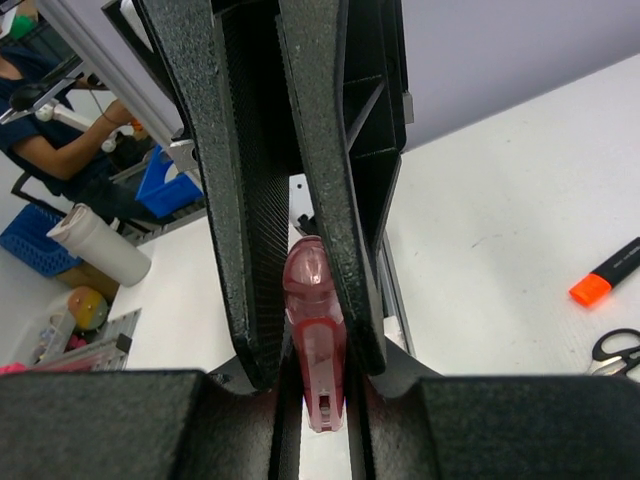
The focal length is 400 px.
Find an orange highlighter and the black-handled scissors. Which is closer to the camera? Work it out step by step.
Orange highlighter: at (623, 262), depth: about 42.5 cm
Black-handled scissors: at (623, 360), depth: about 38.0 cm
Comparison: 38.0 < 42.5
Closer to the camera: black-handled scissors
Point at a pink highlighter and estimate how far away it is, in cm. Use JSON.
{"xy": [314, 314], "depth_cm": 8.3}
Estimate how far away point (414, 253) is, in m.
0.578
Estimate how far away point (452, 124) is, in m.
0.748
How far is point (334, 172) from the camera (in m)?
0.062
